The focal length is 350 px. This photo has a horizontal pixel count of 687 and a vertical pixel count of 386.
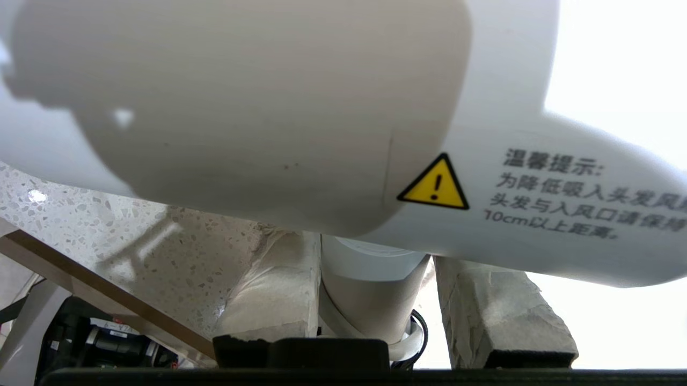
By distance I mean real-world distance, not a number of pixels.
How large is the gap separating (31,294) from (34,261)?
27.4 centimetres

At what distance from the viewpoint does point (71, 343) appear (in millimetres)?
771

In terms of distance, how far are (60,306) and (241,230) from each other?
2.581 feet

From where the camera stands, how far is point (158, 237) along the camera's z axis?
0.23m

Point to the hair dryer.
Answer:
[301, 123]

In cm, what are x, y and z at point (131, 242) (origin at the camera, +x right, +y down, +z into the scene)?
(-14.1, 3.2, 22.6)

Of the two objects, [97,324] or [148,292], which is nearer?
[148,292]

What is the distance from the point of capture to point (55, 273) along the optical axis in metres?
0.57

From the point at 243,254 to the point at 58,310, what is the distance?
0.79 meters

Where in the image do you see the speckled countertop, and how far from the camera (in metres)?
(176, 252), 0.230 metres

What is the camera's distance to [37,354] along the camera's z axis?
0.75m

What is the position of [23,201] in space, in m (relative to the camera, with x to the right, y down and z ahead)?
(-0.198, 0.005, 0.210)

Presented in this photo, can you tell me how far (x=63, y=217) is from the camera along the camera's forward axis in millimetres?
216

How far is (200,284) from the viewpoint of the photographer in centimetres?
23.7

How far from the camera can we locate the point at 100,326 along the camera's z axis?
765 mm

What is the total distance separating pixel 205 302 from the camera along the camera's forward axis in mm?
240

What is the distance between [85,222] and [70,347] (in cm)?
78.5
